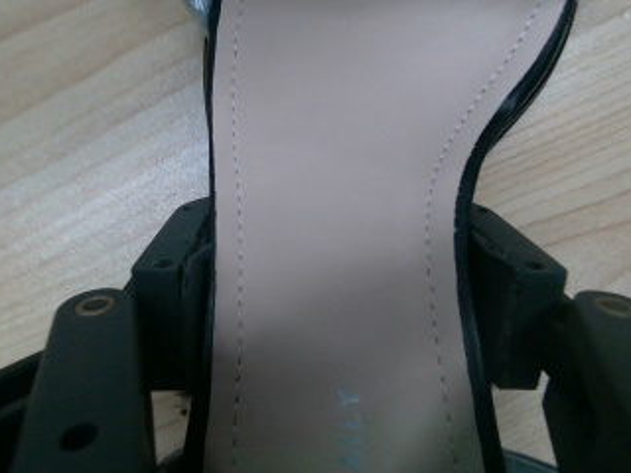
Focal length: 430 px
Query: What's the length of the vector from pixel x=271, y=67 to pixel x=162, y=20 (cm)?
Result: approx. 4.1 centimetres
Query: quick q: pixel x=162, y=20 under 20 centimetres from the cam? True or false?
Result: true
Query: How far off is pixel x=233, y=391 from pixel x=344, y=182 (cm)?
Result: approx. 4.4 centimetres
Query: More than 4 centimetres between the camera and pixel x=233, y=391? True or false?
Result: true
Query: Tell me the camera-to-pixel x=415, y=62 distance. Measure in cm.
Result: approx. 9.1 centimetres
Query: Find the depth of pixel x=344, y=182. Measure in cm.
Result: approx. 8.5 centimetres
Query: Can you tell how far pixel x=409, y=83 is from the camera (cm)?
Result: approx. 9.0 centimetres
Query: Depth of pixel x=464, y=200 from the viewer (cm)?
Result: approx. 8.5 centimetres
